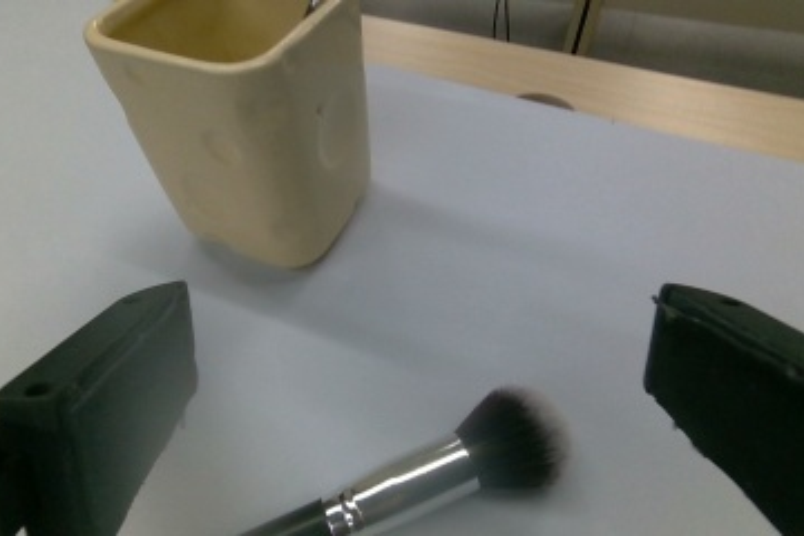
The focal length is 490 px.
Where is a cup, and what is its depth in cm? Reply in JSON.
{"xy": [242, 123], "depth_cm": 16.3}
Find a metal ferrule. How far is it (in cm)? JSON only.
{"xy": [394, 492], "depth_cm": 15.9}
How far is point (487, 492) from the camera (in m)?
0.171
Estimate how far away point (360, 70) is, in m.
0.203
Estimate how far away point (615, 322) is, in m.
0.208
